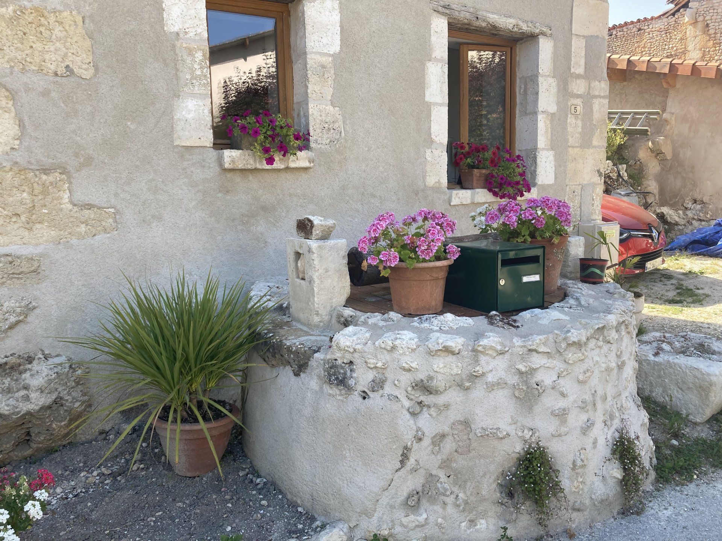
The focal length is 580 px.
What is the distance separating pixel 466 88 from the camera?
16.8 feet

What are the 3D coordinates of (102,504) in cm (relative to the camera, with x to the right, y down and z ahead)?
(-128, 116, 288)

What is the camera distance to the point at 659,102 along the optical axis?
35.0 ft

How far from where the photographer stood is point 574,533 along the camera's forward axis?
2.75 m

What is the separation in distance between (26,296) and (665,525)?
136 inches

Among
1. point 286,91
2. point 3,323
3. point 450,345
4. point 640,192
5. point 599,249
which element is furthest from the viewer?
point 640,192

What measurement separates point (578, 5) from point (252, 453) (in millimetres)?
4838

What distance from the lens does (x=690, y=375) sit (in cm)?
376

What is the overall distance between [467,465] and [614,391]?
920mm

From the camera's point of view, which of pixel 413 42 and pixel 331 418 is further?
pixel 413 42

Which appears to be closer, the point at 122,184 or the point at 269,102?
the point at 122,184

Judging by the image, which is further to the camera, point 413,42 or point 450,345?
point 413,42

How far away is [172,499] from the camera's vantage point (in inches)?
116

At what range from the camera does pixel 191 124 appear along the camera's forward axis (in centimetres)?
347

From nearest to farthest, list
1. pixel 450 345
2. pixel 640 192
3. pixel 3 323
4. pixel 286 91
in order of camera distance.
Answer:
pixel 450 345 → pixel 3 323 → pixel 286 91 → pixel 640 192

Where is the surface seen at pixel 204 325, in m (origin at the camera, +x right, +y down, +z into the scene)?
(-0.78, 0.28, 2.89)

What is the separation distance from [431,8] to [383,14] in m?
0.47

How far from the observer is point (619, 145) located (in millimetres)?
10438

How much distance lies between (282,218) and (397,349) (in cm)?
164

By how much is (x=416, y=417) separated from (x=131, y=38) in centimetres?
259

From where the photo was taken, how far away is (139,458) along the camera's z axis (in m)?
3.28

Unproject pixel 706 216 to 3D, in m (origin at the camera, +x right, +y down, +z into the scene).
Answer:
(6.11, -0.96, 10.31)

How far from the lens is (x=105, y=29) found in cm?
320
